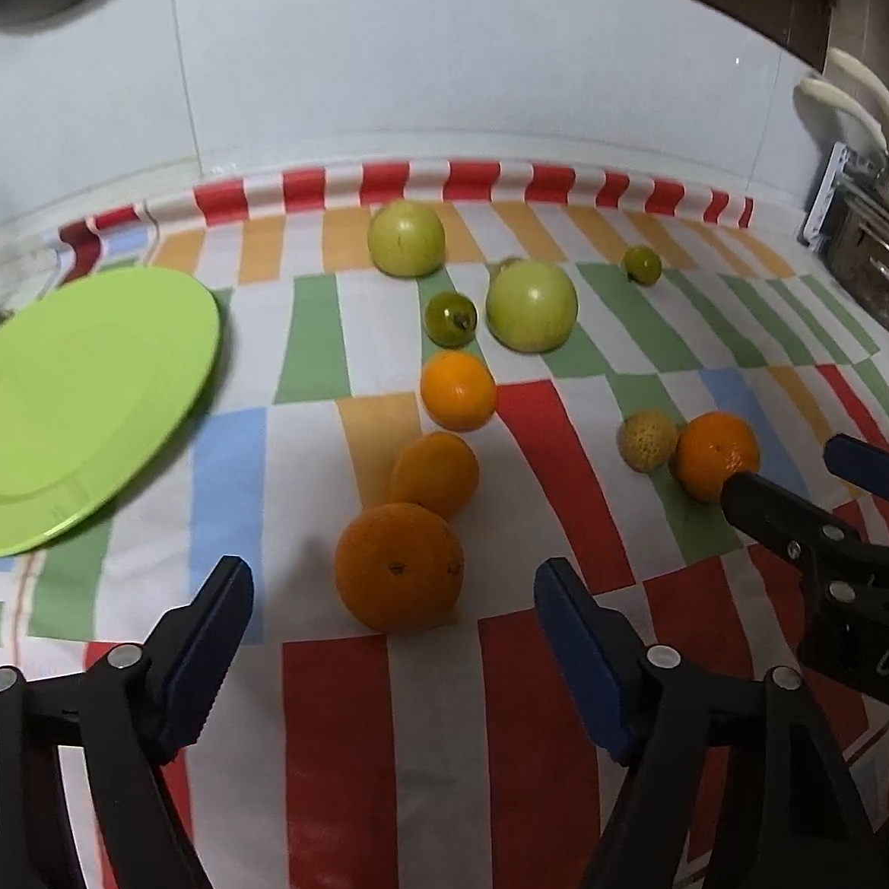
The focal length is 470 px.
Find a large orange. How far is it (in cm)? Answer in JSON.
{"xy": [396, 554], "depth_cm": 13.3}
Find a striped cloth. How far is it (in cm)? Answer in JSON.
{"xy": [358, 770], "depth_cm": 12.1}
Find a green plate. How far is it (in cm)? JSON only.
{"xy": [75, 389], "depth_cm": 22.4}
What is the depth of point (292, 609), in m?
0.156
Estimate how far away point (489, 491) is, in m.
0.186
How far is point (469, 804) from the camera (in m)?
0.113
